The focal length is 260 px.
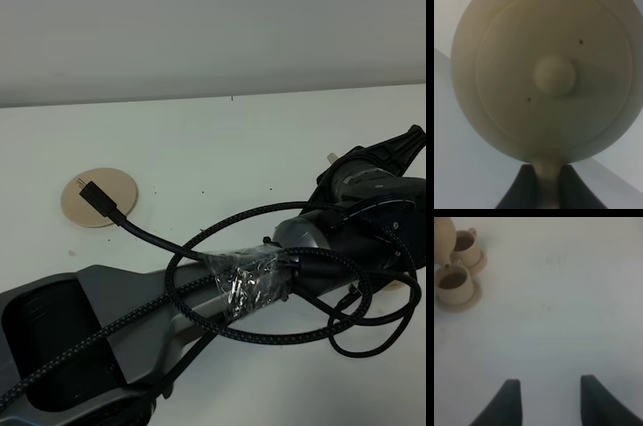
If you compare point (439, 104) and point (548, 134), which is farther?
point (439, 104)

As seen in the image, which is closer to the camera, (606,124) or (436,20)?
(606,124)

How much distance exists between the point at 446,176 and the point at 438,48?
0.558ft

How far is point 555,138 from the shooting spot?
107mm

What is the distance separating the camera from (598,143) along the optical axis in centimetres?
11.1

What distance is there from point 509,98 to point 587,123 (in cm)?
3.3

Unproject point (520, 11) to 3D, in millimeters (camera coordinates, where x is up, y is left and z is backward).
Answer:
(32, 6, -94)

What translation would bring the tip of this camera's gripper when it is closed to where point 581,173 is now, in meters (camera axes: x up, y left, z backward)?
(-0.071, -0.058, -0.267)

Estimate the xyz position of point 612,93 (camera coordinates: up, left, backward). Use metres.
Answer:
(0.004, -0.029, -0.103)

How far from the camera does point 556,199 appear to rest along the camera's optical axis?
0.106 meters

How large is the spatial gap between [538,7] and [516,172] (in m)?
0.315

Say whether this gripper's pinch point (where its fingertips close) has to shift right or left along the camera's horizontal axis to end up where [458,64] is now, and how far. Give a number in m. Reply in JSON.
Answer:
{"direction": "left", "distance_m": 0.036}

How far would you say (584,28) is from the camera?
0.309 ft

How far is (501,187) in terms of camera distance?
14.77 inches

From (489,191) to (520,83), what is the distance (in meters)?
0.309

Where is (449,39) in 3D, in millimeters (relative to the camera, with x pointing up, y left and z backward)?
(76, 105, -315)

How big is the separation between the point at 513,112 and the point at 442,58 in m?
0.277

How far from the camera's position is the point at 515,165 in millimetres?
377

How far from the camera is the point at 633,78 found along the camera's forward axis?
10.3 cm

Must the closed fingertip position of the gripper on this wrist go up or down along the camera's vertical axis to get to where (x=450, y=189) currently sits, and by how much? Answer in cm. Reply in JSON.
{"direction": "down", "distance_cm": 8.4}

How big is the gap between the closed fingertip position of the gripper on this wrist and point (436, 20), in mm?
243

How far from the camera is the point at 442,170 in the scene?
1.190 ft

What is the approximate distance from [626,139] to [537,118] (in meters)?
0.248

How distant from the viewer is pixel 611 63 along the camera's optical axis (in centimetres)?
9.9
